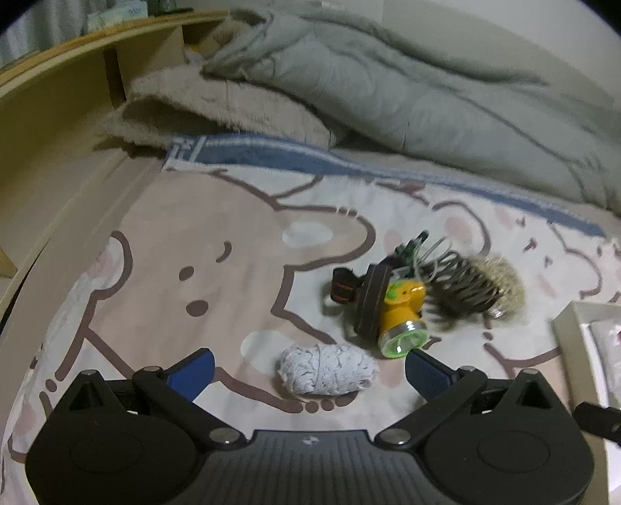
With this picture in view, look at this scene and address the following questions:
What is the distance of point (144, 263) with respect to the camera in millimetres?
307

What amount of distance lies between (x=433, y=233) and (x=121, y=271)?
0.403 m

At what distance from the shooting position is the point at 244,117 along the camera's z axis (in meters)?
0.425

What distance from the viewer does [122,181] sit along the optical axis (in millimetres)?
438

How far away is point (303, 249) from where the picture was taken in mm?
356

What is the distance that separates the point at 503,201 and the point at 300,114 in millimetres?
398

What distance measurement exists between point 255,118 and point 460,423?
1.651 feet

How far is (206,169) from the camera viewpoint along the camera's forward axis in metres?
0.422

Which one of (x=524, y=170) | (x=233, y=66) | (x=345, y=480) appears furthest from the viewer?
(x=524, y=170)

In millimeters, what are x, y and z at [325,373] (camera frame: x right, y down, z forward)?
(12, 71, 224)

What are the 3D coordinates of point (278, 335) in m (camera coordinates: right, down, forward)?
(-0.031, 0.051, 0.281)

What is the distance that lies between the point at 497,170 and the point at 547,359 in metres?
0.437

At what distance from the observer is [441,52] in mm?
567

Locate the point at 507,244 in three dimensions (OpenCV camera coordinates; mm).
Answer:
(297, -59, 363)

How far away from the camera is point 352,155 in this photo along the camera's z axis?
21.50 inches

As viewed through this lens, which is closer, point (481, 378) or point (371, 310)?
point (481, 378)

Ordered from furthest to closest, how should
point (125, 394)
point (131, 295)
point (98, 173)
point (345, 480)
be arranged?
point (98, 173), point (131, 295), point (125, 394), point (345, 480)

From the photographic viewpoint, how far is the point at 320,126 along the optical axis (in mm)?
501

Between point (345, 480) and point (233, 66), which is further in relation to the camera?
point (233, 66)

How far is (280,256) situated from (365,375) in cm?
17.6

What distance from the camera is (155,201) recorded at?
1.174ft

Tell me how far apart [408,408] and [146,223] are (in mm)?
375

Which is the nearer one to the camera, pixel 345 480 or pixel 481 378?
pixel 345 480
